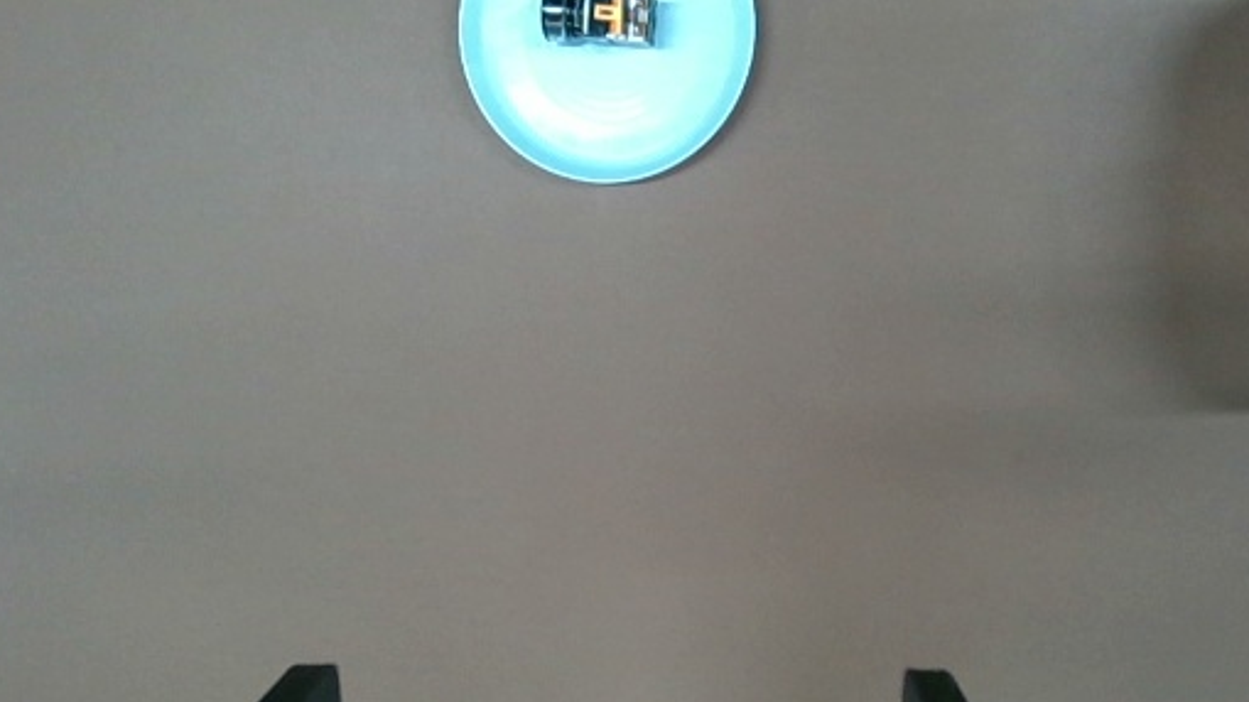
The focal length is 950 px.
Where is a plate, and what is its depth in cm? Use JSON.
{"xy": [595, 111], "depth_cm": 60.8}
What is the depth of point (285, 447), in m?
0.674
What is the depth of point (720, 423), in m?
0.643
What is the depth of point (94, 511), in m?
0.697
